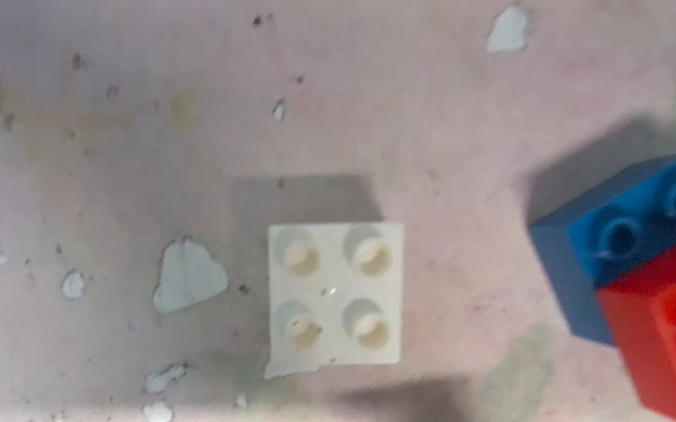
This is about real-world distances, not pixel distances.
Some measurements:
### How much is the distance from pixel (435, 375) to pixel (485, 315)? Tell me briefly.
approx 20 mm

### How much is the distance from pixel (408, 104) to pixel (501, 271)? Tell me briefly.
approx 48 mm

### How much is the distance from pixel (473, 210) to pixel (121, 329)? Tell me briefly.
approx 99 mm

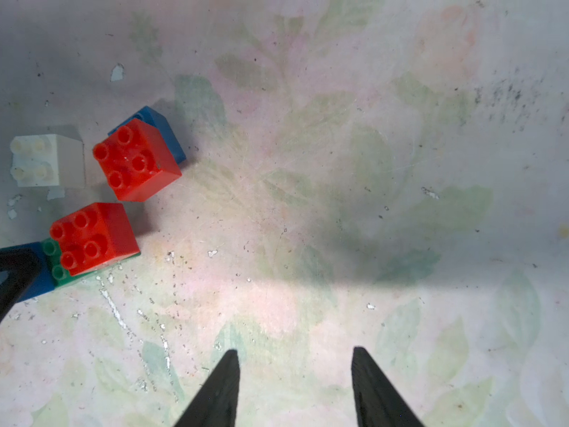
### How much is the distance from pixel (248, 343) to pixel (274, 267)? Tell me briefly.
approx 55 mm

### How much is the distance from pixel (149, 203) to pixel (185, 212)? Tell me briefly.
approx 28 mm

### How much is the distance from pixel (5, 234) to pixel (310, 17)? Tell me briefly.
approx 277 mm

